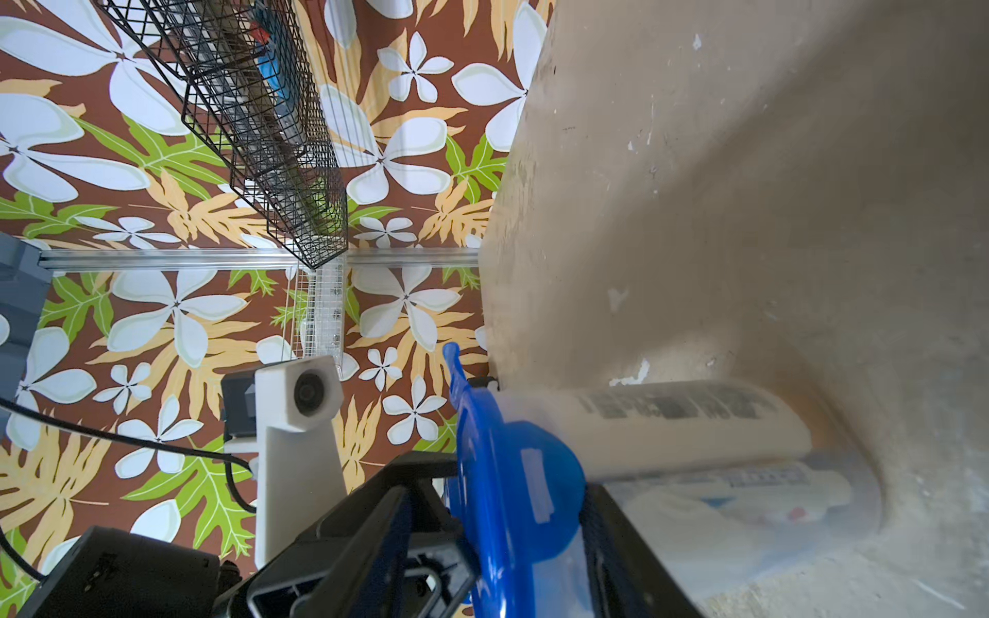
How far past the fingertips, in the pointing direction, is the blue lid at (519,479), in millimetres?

7 mm.

